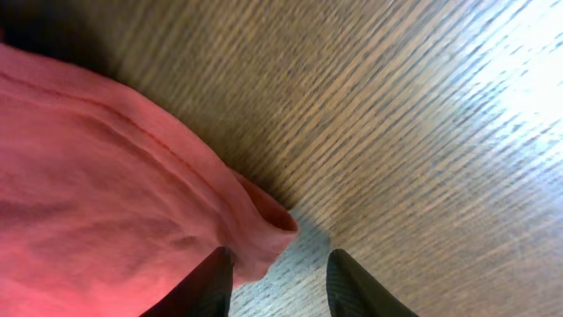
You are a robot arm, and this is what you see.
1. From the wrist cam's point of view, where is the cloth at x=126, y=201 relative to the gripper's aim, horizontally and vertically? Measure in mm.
left 52 / up 17
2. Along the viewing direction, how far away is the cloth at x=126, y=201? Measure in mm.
97
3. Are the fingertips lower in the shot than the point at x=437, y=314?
no
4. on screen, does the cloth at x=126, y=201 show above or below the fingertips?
above
